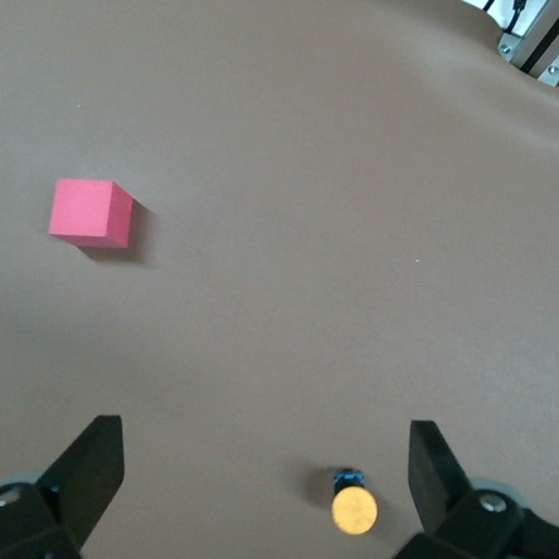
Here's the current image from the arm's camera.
For my lab report, what is the width of the button?
Answer: Approximately 37mm.
